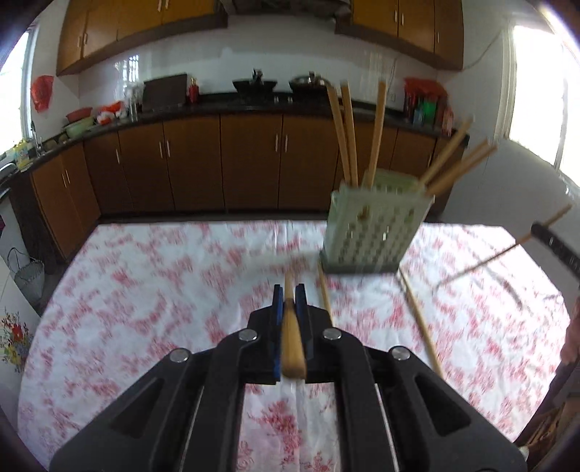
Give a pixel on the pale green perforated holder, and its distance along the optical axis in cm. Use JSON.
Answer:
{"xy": [373, 232], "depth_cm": 27.9}

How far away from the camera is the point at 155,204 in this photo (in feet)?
4.67

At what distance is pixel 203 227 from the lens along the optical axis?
39.4cm

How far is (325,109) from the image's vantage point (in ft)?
4.04

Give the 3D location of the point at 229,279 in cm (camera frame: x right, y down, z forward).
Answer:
(-8.3, 5.9, 30.3)

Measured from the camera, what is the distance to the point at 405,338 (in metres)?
0.24

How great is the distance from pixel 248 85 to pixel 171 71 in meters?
0.84

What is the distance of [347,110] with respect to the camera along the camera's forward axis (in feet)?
0.51

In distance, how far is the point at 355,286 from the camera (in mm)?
308

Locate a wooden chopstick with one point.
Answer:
[292, 345]

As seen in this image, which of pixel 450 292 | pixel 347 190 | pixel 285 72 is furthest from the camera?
pixel 285 72

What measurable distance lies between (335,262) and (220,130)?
3.974ft

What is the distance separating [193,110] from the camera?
3.660 feet

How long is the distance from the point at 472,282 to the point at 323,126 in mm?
1217

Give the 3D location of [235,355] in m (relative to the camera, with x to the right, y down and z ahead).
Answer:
(-0.017, 0.039, 0.065)

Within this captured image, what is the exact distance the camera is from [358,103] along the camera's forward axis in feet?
5.35

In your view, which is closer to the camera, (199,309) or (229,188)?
(199,309)

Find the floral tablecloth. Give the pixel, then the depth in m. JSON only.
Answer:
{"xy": [163, 291], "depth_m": 0.269}

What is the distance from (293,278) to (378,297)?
127 mm

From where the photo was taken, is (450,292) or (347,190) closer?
(347,190)
